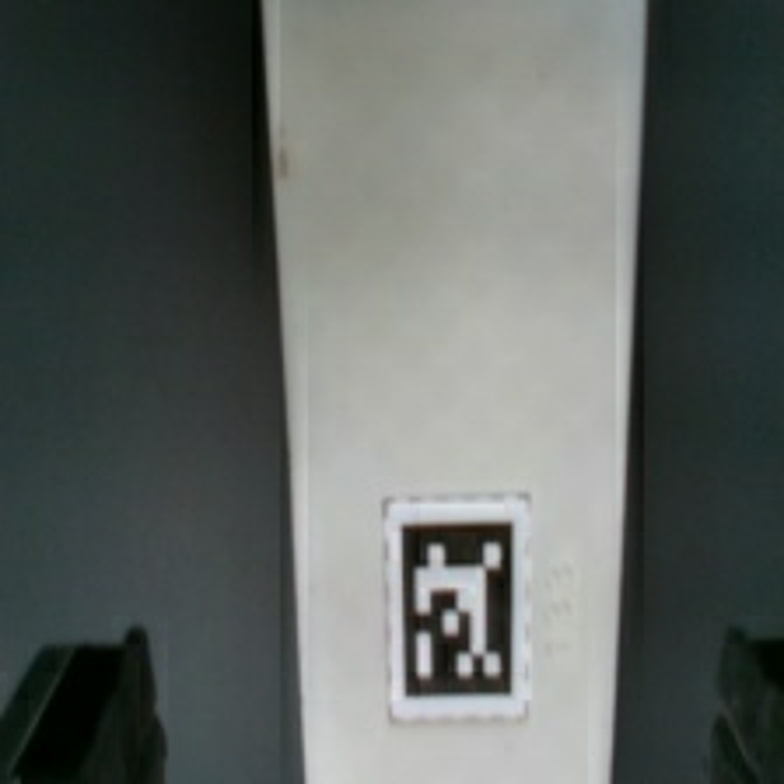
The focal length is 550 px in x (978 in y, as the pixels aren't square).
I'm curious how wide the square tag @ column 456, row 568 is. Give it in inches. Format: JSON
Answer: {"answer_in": 1.0}
